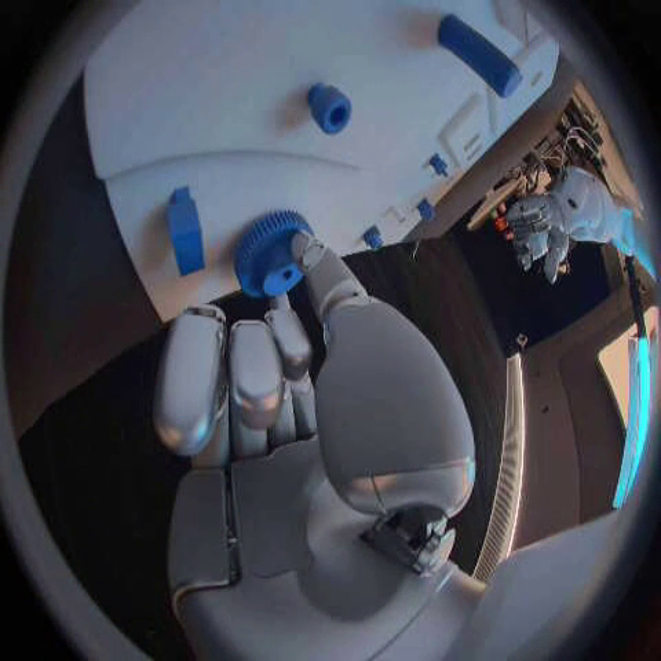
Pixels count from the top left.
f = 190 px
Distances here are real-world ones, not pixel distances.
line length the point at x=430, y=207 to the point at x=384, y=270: 649 millimeters.
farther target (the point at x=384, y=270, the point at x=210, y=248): The point at x=384, y=270.
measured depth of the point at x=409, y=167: 141 millimeters.
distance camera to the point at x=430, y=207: 225 millimeters.
